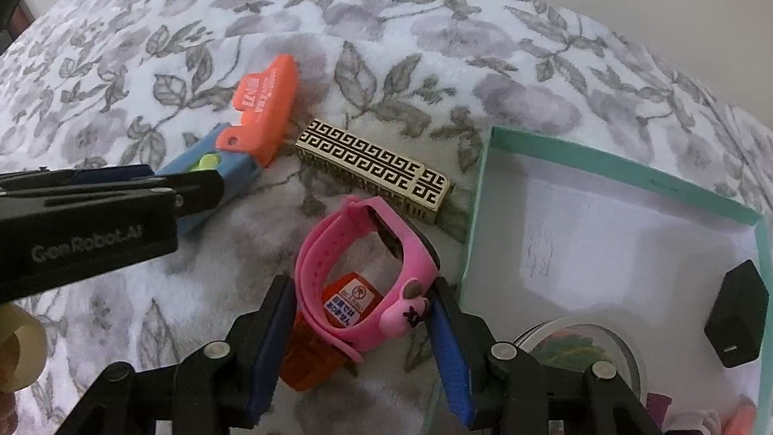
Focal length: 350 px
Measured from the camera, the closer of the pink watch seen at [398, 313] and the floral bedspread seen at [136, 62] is the pink watch.
